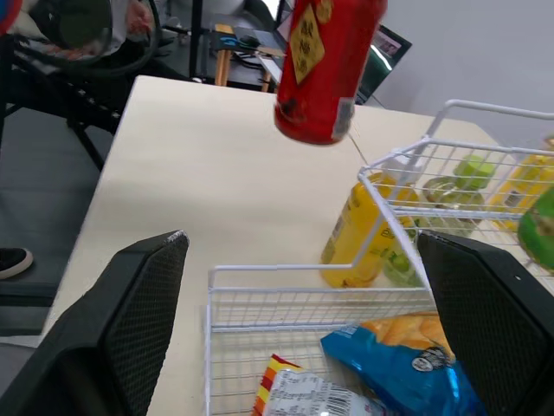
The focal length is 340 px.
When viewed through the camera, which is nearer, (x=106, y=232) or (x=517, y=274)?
(x=517, y=274)

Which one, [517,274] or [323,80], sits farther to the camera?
[323,80]

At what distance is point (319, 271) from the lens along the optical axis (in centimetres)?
36.1

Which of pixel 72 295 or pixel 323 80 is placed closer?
pixel 323 80

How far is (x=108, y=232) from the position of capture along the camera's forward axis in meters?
0.35

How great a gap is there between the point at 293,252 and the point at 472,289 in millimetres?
306

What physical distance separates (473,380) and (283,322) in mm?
245

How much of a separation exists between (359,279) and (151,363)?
28.0cm

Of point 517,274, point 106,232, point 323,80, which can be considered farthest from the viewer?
point 106,232

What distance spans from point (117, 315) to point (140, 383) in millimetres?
18

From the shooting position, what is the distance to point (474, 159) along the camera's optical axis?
1.005 feet

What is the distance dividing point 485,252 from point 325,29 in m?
0.15

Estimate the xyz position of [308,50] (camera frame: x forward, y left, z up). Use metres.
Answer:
(0.191, -0.018, 0.091)

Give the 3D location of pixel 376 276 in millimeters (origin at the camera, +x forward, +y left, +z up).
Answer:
(336, -99, -66)

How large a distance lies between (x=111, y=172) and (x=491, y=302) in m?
0.44

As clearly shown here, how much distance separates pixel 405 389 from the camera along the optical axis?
197 mm

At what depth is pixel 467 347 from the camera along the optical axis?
0.08 meters

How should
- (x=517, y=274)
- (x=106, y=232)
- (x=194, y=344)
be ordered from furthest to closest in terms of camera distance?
(x=106, y=232) > (x=194, y=344) > (x=517, y=274)

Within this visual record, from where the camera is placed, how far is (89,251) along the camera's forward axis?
0.33m

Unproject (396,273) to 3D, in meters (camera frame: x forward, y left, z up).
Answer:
(0.364, -0.129, -0.067)

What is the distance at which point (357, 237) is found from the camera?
0.30 m

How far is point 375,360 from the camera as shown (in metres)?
0.23

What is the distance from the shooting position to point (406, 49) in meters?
1.03
